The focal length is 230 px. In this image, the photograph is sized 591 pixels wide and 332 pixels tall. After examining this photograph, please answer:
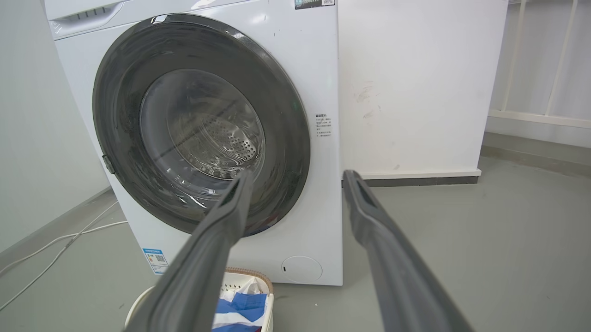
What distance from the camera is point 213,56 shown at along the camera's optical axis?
0.400 metres

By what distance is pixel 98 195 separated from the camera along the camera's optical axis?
1.239 m

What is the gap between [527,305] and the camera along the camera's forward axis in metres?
0.538

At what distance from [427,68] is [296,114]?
2.563 feet

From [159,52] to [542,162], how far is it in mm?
1739

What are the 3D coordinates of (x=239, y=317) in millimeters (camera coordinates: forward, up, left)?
(492, -336, 118)

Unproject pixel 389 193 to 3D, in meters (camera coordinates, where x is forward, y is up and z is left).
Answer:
(1.079, -0.142, -0.456)

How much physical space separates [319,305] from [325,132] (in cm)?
48.6

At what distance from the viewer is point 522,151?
1197 mm

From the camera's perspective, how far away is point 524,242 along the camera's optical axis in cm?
71.8

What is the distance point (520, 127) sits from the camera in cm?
129.6

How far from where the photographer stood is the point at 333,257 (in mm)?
594

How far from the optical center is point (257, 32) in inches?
15.64

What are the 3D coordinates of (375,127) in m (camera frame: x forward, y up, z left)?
(1.031, 0.169, -0.372)

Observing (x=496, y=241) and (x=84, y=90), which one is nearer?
(x=84, y=90)

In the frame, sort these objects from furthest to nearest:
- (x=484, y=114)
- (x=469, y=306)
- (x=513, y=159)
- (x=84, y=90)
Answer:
(x=513, y=159) > (x=484, y=114) > (x=469, y=306) > (x=84, y=90)

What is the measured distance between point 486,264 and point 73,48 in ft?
3.958

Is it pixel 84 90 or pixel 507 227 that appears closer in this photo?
pixel 84 90

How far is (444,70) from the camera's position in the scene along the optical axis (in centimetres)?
89.0

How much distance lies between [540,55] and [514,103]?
10.45 inches

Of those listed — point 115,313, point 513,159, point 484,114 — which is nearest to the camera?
point 115,313

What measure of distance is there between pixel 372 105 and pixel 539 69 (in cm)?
103.2

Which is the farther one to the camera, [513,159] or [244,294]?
[513,159]
